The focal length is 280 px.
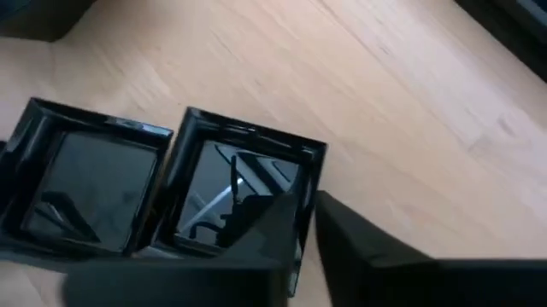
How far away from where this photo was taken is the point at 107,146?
11.6cm

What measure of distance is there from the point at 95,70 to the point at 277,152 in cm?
10.2

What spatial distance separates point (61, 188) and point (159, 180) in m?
0.043

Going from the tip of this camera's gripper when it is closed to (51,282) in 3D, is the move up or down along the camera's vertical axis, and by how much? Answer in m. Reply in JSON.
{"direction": "down", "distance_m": 0.033}

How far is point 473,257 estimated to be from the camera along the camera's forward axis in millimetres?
120

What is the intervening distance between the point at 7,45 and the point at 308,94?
153mm

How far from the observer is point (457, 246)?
0.398 feet

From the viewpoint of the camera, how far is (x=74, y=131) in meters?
0.115

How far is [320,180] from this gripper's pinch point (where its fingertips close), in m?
0.021

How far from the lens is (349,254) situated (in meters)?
0.068

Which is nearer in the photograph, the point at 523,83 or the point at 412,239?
the point at 412,239

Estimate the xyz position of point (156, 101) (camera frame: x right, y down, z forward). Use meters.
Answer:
(-0.057, -0.026, 0.133)

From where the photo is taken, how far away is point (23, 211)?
0.107m

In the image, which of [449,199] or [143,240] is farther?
[449,199]

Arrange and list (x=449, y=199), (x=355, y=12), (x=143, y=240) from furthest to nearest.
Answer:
(x=355, y=12) > (x=449, y=199) > (x=143, y=240)

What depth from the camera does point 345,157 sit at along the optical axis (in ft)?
0.425

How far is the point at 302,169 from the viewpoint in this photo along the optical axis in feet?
0.371

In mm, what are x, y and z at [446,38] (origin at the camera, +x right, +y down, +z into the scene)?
(93, -63, 148)

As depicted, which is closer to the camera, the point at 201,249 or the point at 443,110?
the point at 201,249

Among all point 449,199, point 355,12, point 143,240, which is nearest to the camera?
point 143,240

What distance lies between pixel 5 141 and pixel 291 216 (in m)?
0.135

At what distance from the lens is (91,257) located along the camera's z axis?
0.104 m

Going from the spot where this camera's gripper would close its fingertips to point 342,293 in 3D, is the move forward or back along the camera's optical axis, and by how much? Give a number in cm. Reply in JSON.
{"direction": "back", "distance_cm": 3.5}

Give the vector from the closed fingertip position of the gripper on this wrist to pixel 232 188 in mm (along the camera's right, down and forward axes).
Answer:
(-27, -5, 3)

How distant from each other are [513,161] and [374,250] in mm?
118

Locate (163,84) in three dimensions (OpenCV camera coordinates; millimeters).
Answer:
(-54, -34, 135)

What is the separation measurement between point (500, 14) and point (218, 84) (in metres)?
0.157
